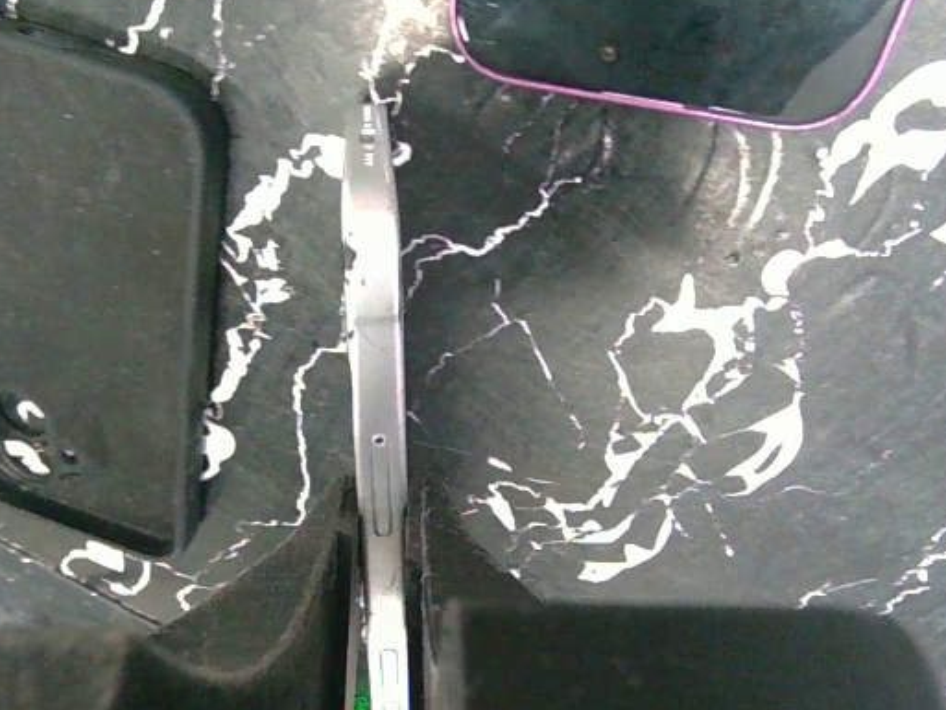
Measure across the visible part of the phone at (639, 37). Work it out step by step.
True size: about 7.0 cm
Opposite edges: (456, 37), (895, 37)
Apparent size = 895 - 456 = 439 px
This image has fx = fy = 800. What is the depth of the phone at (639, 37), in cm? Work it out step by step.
Depth = focal length * true size / apparent size = 800 * 7.0 / 439 = 12.8 cm
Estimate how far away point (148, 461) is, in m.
0.238
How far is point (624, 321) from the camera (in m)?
0.174
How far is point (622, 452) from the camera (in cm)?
19.5
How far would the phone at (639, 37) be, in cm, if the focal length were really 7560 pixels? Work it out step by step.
Depth = focal length * true size / apparent size = 7560 * 7.0 / 439 = 120.5 cm
